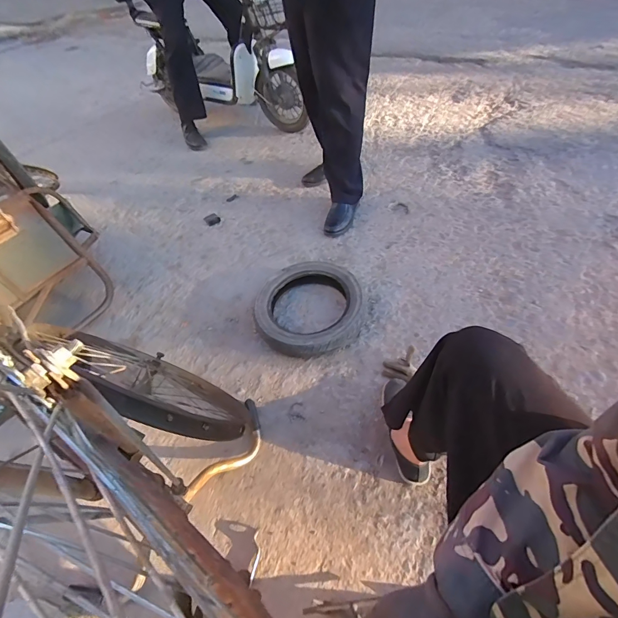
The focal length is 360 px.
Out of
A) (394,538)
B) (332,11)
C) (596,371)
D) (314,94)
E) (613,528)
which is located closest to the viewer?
(613,528)

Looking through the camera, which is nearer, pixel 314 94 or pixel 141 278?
pixel 314 94

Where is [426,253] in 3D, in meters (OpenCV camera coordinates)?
(0.433, -0.205, 1.340)

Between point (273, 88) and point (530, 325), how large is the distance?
5.801ft

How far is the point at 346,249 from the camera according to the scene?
55.77 inches

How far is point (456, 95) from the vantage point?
7.550ft

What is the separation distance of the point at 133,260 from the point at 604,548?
1.677 metres

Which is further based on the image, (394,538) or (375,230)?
(375,230)

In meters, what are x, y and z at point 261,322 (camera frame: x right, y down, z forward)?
(-0.146, 0.041, 1.126)

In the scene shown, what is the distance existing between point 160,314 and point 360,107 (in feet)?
3.433

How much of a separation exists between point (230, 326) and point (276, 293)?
19.0 cm

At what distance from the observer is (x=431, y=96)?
2.308 metres

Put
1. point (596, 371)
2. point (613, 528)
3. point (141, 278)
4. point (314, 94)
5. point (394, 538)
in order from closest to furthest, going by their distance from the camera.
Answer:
point (613, 528), point (394, 538), point (596, 371), point (314, 94), point (141, 278)

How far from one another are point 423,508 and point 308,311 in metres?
0.656

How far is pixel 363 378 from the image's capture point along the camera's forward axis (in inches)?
41.27

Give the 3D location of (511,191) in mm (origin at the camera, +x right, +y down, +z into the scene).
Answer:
(873, -506, 1565)

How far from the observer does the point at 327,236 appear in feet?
4.770

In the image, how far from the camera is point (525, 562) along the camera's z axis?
14.54 inches

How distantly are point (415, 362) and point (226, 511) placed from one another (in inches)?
25.43

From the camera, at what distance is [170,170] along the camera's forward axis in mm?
1998

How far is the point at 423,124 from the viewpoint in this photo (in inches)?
80.11

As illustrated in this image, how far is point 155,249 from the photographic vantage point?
1578 mm

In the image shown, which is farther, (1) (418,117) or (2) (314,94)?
(1) (418,117)
